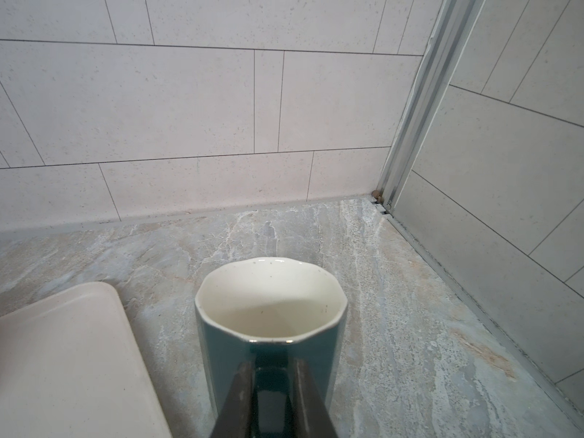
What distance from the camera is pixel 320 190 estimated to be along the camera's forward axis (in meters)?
0.46

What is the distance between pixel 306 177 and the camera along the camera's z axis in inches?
17.03

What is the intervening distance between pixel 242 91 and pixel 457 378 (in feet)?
1.24

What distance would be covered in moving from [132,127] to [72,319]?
221mm

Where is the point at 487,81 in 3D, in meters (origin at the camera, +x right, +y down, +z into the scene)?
(0.235, -0.154, 0.331)

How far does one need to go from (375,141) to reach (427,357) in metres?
0.31

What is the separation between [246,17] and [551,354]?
1.595ft

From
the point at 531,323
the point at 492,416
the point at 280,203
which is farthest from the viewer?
the point at 280,203

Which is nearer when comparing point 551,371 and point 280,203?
point 551,371

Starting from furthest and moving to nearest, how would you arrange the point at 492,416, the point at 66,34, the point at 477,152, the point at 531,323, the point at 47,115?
the point at 477,152 > the point at 531,323 > the point at 47,115 > the point at 66,34 > the point at 492,416

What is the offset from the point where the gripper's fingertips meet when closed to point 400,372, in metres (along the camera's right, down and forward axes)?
(0.108, 0.075, 0.135)

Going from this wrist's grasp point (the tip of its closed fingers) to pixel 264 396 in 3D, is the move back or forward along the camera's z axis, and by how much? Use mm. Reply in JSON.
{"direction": "back", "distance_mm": 20}

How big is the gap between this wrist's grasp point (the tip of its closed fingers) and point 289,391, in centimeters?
2.1

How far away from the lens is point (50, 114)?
0.27m

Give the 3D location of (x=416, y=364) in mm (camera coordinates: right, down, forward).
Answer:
(116, 129, 232)

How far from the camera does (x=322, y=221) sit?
38.6 cm

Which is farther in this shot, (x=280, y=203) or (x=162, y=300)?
(x=280, y=203)

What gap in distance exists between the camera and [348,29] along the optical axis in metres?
0.33

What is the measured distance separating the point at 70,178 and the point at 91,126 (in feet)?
0.26

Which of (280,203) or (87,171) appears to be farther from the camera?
(280,203)

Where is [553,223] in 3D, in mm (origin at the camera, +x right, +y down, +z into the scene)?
(271, 5, 280)

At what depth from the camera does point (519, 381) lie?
9.22 inches

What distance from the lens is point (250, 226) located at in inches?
14.04

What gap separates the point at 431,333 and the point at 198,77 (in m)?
0.38

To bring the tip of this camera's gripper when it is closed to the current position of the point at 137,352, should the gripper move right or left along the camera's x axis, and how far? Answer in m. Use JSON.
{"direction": "left", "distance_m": 0.123}

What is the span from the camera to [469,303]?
35.6 centimetres

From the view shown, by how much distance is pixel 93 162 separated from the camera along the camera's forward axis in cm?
31.3
